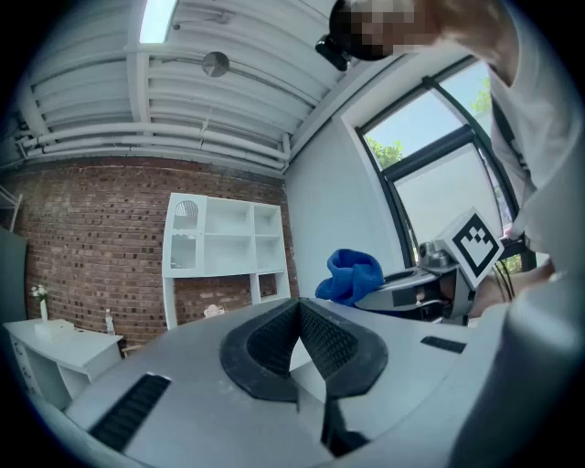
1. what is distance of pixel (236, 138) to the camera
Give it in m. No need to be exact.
1.14 m.
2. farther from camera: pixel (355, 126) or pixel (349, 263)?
Pixel (355, 126).
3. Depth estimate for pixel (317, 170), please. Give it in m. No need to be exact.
1.40 m.
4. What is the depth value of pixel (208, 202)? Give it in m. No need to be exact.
1.05 m.
